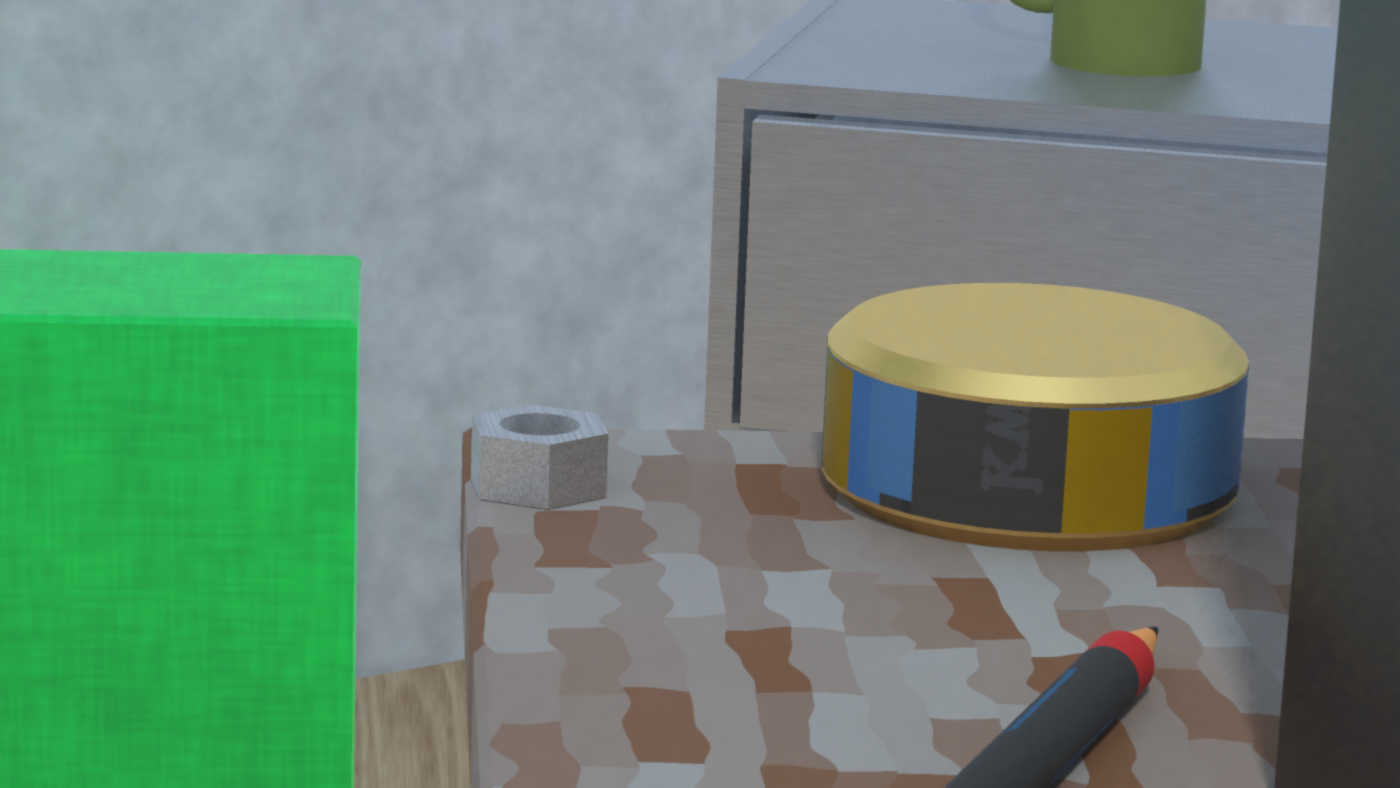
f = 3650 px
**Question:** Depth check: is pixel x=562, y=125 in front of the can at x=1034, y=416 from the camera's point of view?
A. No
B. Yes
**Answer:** A. No

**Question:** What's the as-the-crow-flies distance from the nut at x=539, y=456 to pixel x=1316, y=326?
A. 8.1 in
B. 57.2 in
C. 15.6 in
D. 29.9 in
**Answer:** A. 8.1 in

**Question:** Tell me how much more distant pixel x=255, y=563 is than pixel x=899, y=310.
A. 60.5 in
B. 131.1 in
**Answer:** A. 60.5 in

